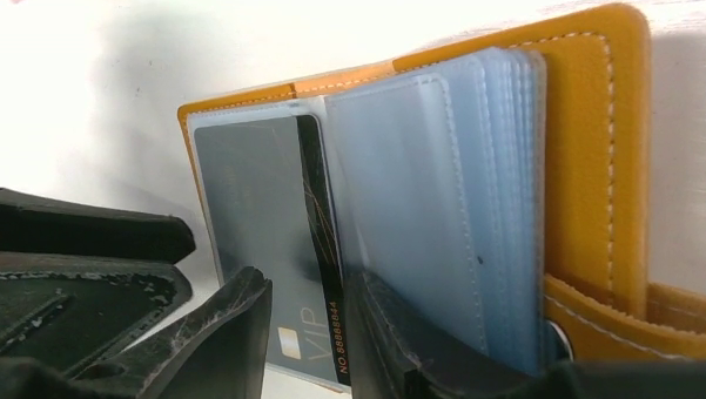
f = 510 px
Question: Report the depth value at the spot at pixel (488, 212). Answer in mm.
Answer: About 100 millimeters from the camera.

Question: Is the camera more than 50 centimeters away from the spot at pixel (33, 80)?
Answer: no

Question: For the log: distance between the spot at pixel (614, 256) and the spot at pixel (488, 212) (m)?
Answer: Straight line: 0.023 meters.

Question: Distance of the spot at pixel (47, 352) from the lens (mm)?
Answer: 152 millimeters.

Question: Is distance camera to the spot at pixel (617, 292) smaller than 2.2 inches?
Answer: no

